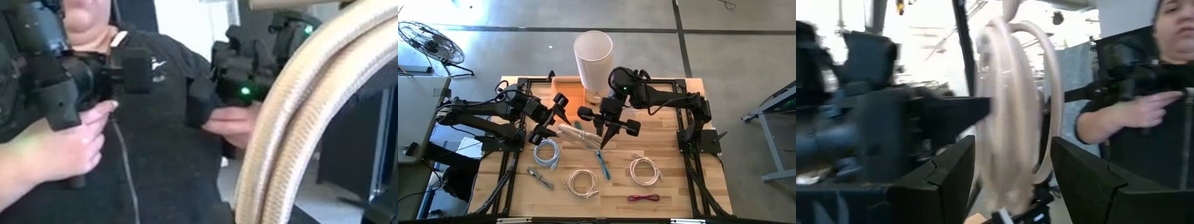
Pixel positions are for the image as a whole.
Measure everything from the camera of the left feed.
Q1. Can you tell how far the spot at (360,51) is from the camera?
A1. 87 millimeters

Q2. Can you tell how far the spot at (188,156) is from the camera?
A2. 714 millimeters

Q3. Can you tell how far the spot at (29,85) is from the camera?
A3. 456 millimeters

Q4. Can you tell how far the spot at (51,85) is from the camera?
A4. 456 millimeters

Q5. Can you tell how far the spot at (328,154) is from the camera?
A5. 3392 millimeters

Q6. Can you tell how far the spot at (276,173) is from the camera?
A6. 87 millimeters

